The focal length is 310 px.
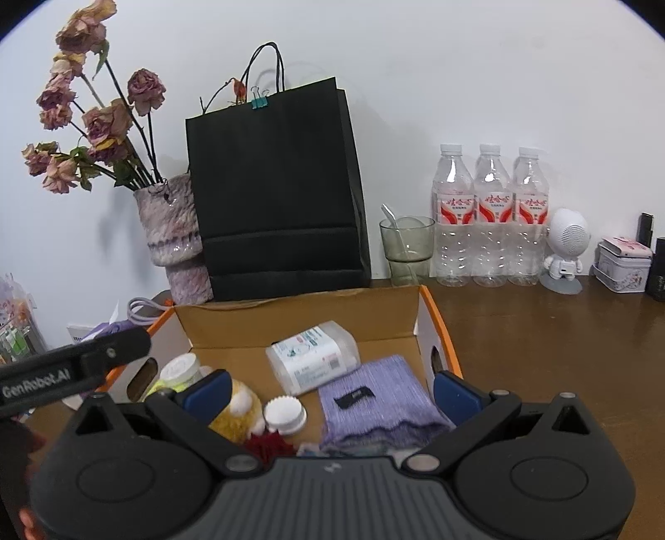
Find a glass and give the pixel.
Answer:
(407, 246)

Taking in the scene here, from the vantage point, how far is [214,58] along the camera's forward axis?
1.321 ft

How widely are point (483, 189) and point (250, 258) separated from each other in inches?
14.36

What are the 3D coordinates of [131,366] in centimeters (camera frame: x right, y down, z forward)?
(-22.4, 7.4, 28.4)

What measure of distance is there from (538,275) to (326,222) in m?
0.358

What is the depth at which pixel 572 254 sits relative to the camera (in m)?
0.384

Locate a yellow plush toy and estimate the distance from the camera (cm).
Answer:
[238,409], 23.2 cm

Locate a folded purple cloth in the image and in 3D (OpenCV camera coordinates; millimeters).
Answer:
[378, 405], at (41, 99, 275)

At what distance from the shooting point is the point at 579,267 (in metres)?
0.402

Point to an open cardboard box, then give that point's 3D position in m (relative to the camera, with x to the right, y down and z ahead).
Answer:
(299,320), at (-0.043, 0.025, 0.370)

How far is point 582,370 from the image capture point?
260mm

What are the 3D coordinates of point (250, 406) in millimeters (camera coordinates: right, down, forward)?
(-70, 89, 240)

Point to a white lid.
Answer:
(178,369)

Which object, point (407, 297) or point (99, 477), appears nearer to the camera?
point (99, 477)

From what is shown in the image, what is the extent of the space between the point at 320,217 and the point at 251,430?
27.8 centimetres

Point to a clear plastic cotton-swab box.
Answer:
(313, 359)

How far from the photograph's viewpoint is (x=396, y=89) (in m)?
0.392

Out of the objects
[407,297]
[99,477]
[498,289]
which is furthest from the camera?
[498,289]

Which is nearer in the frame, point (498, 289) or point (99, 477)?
point (99, 477)

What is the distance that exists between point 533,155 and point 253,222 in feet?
1.425

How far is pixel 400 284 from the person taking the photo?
1.588 feet

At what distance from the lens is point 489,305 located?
414 millimetres

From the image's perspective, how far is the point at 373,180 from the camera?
1.553 ft
